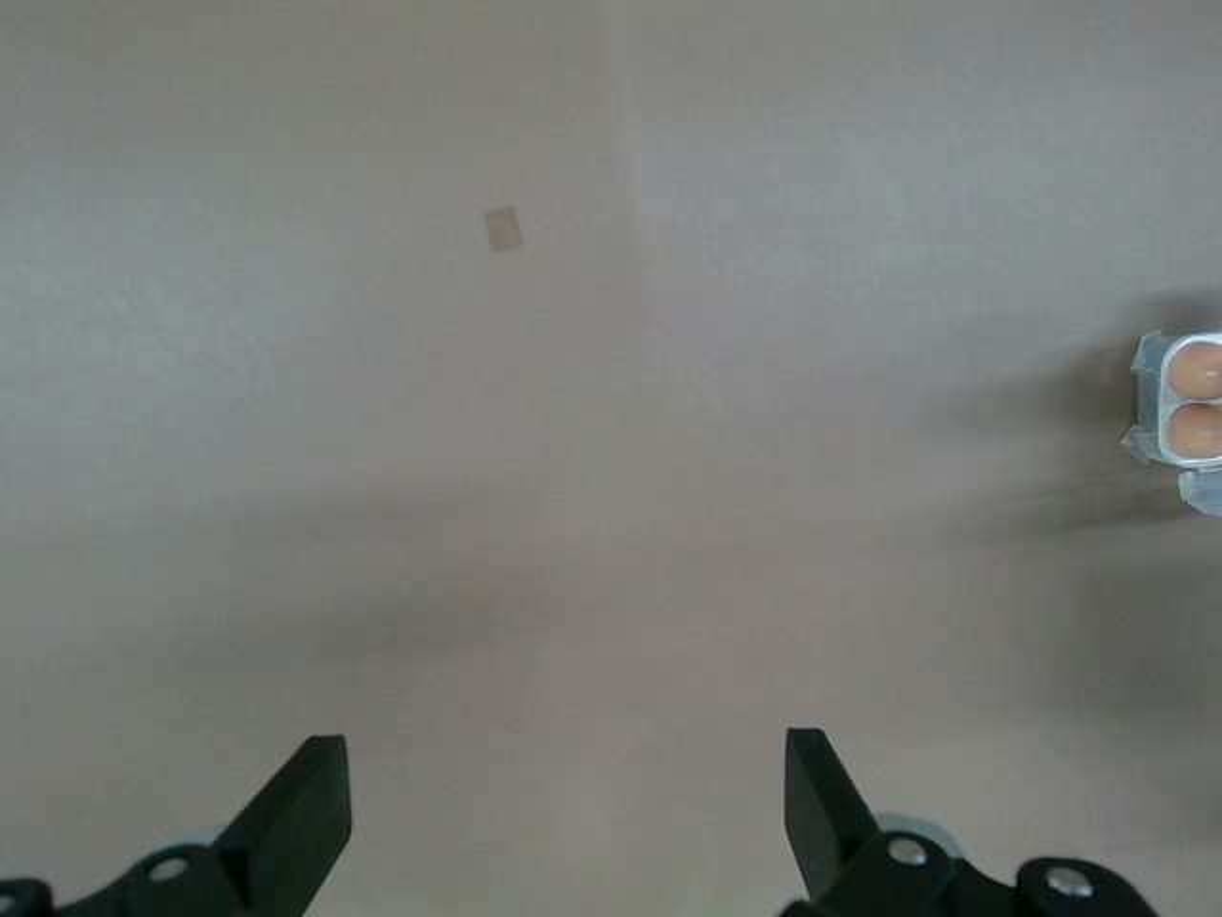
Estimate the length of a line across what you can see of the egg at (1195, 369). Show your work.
Physical span ≈ 4.1 cm
Edge pixels: (1195, 342), (1195, 398)
Span in pixels = 398 - 342 = 56 px
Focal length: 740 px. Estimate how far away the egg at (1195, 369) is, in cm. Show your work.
Distance = focal length × physical span / span in pixels = 740 × 4.1 / 56 = 54.2 cm
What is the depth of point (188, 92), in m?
0.53
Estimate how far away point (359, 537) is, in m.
0.58
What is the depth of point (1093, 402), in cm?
57.8
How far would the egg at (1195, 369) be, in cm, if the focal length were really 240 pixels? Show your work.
Distance = focal length × physical span / span in pixels = 240 × 4.1 / 56 = 17.6 cm
